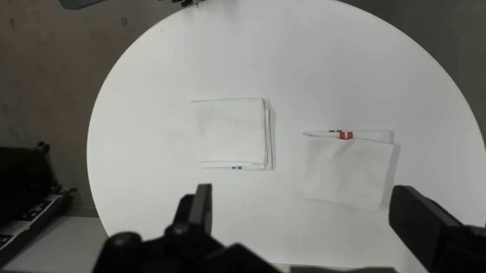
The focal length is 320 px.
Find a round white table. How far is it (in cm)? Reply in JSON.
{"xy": [145, 132], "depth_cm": 77.4}
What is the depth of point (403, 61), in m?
0.569
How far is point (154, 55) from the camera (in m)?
0.689
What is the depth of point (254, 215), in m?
0.784
